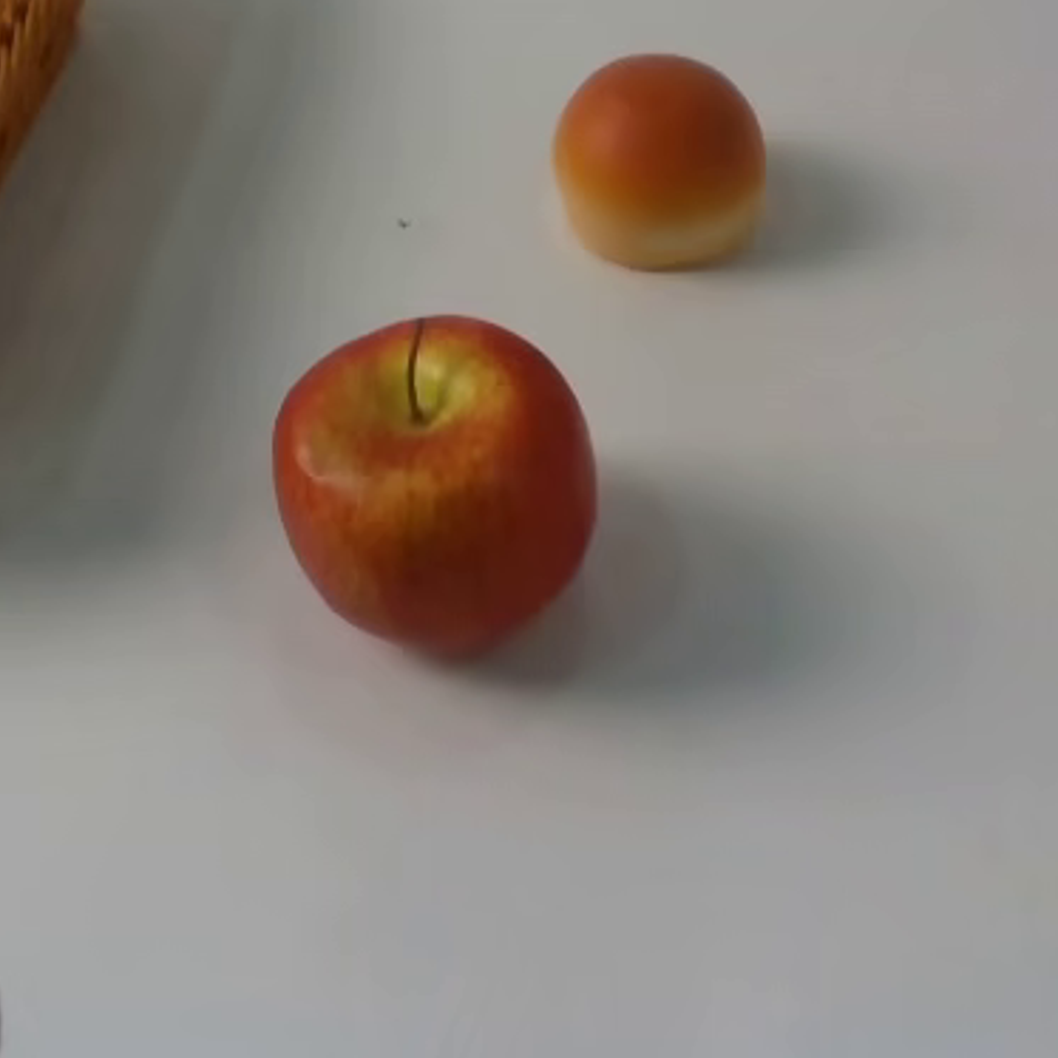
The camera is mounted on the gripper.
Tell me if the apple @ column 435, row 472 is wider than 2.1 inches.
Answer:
yep
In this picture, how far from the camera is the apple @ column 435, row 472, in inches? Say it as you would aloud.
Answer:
fifteen inches
